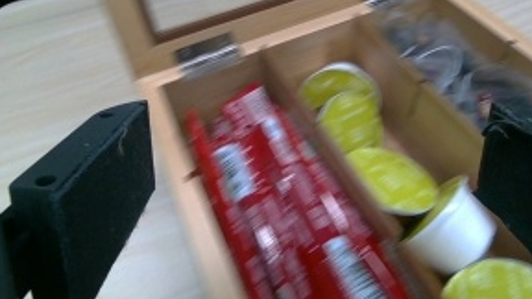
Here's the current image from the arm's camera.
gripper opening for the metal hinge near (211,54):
20 millimeters
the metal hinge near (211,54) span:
36 millimeters
